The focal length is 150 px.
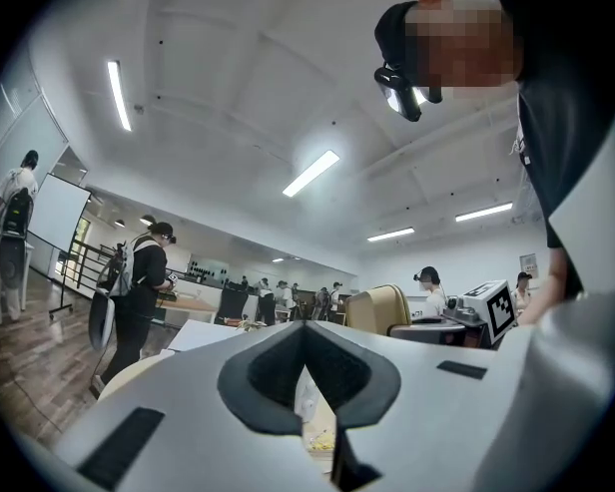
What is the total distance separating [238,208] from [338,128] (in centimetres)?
278.6

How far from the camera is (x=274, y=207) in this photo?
4.049m

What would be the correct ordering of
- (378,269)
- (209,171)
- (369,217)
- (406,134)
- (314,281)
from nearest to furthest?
(406,134), (209,171), (369,217), (378,269), (314,281)

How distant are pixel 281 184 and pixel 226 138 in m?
1.621

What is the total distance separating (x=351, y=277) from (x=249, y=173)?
5.091m

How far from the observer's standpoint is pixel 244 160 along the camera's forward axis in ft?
9.801

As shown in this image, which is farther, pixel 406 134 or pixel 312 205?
pixel 312 205

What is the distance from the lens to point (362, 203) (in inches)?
146.54

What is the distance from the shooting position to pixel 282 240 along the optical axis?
400.7 centimetres

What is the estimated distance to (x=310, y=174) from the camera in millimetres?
2133

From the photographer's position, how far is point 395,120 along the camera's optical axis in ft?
5.852

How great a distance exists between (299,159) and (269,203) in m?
1.535

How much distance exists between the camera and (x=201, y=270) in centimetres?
630.7

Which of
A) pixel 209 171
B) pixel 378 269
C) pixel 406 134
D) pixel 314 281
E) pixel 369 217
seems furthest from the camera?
pixel 314 281

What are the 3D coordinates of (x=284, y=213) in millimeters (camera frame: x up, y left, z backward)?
(941, 666, -4212)

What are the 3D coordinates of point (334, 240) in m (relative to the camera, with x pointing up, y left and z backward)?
(0.212, -0.966, -5.263)

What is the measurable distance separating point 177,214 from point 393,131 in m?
4.392

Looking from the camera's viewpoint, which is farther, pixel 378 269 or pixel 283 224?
pixel 378 269

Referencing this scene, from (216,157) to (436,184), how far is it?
4951 millimetres

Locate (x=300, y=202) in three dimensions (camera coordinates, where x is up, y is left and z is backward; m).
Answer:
(1.222, 0.206, -4.094)

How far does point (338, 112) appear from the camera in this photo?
6.271 feet

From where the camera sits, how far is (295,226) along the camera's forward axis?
14.273 ft

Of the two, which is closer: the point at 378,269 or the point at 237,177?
the point at 237,177
